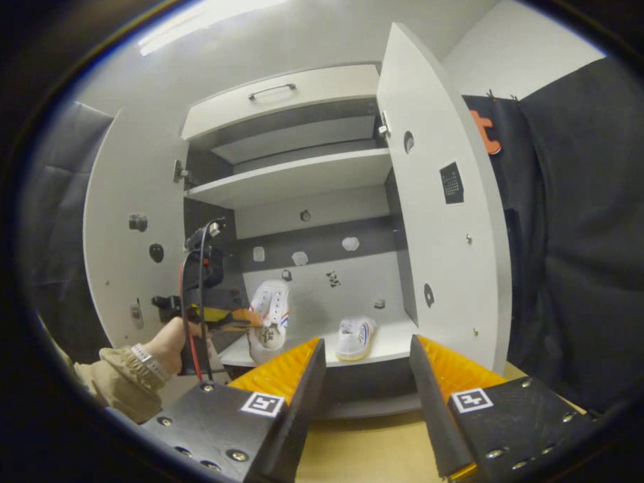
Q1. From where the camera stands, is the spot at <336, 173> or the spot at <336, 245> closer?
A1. spot at <336, 173>

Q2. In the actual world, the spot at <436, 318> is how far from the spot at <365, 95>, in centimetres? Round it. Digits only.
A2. 51

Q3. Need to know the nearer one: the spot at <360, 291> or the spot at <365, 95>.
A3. spot at <365, 95>

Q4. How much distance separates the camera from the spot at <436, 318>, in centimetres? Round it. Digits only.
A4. 25

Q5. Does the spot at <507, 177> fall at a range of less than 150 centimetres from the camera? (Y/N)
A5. Y

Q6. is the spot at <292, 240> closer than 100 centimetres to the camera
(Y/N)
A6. Y

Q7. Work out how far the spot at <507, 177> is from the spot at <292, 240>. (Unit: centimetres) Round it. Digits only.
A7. 90

